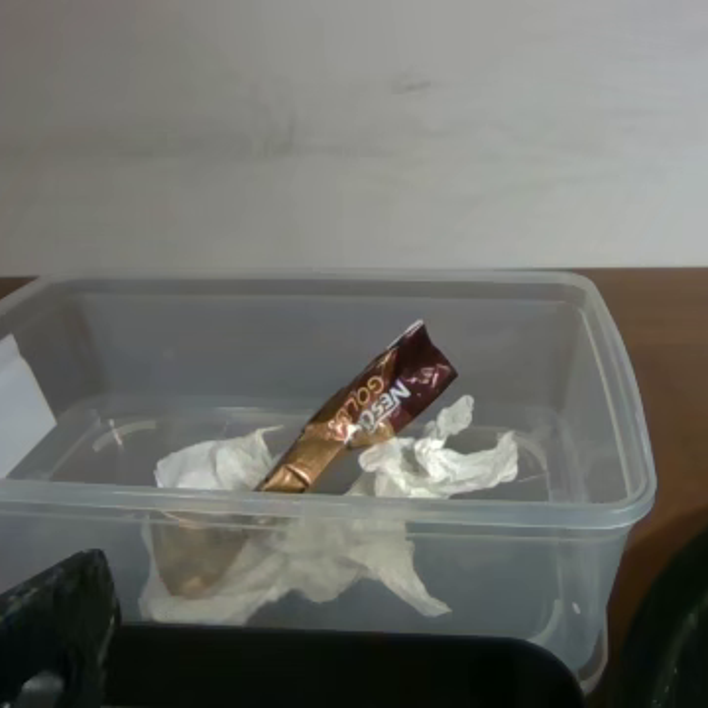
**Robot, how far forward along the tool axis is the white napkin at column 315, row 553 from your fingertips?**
About 4.4 in along the axis.

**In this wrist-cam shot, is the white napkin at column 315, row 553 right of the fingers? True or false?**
False

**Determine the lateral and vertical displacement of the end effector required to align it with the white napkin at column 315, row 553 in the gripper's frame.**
The gripper should go 1.7 in left and 3.9 in down.

